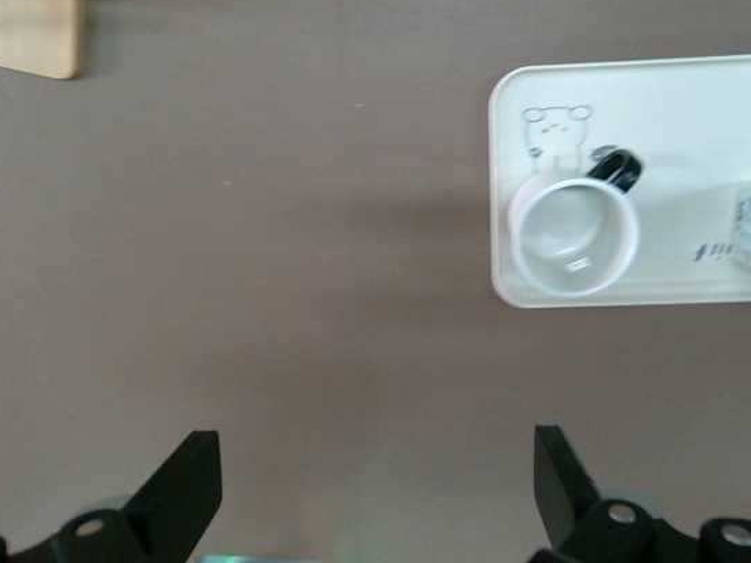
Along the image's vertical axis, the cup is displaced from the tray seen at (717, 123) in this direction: down.
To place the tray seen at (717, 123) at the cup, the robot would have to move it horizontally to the left in the image.
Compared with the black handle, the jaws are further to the left in the image.
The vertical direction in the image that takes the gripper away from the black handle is down.
